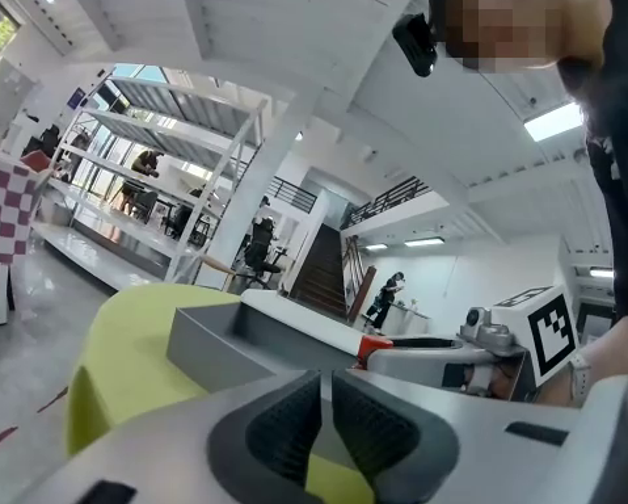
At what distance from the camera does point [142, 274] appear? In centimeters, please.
Roughly 163.6 centimeters from the viewpoint.
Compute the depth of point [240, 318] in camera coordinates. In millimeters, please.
That's 280 millimeters.
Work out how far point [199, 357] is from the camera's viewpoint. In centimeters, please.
It's about 15.5 centimeters away.
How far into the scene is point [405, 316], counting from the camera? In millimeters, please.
Roughly 3877 millimeters from the viewpoint.
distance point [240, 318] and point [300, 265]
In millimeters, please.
3596 millimeters or so.
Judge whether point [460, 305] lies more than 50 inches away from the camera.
Yep.
